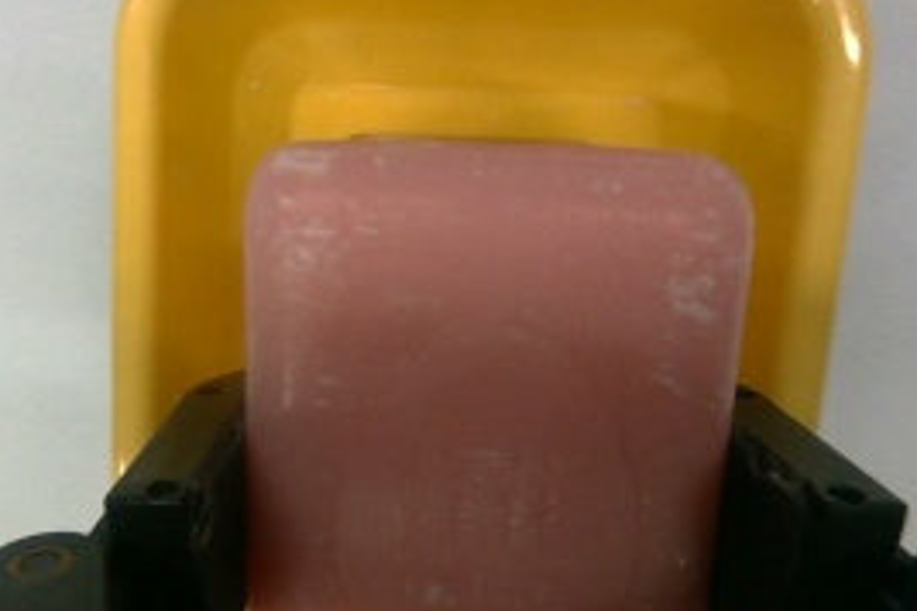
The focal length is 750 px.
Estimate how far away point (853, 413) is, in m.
0.13
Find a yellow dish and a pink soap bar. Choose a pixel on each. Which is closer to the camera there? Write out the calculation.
Yellow dish: at (709, 66), depth ≈ 10.3 cm
Pink soap bar: at (496, 283), depth ≈ 6.6 cm
Compare the depths: 6.6 < 10.3
Closer: pink soap bar
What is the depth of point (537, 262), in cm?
6.5
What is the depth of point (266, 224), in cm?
7.0
